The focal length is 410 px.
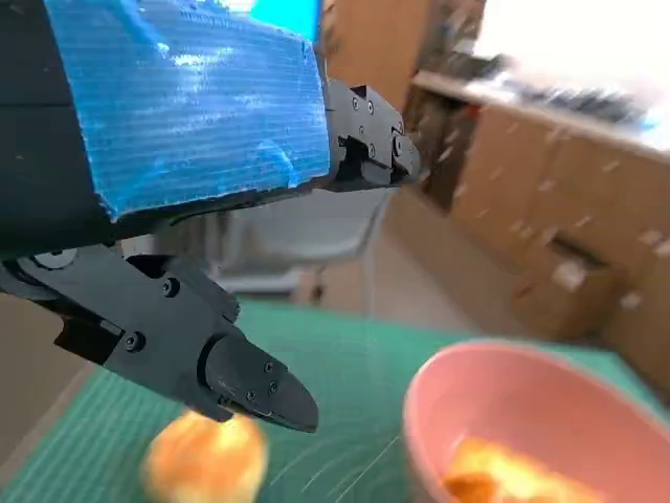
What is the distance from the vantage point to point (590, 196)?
5.651 ft

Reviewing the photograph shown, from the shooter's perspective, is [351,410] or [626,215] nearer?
[351,410]

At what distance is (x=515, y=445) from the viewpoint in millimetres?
325

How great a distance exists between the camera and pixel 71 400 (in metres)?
0.331

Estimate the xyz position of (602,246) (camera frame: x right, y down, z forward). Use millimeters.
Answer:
(1116, -31, 1688)

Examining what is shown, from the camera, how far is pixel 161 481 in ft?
0.857

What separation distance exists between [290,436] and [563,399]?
22.3cm

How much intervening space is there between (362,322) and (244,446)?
0.807ft

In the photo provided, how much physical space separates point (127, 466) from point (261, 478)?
9.9cm

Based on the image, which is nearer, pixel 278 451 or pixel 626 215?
pixel 278 451

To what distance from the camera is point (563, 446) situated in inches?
12.34

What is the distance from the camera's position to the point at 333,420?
0.362m

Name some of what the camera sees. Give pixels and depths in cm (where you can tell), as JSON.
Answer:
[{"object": "bun", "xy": [206, 459], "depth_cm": 26.5}, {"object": "bowl", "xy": [503, 389], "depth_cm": 33.5}, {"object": "bread", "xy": [503, 481]}]

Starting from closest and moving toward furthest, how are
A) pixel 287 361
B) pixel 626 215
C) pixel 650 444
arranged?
pixel 650 444
pixel 287 361
pixel 626 215

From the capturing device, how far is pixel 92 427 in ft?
1.034

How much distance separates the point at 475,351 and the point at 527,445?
8.3 cm

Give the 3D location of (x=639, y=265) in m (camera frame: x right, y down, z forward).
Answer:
(1.183, 0.044, 1.573)

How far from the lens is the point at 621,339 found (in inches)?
64.86
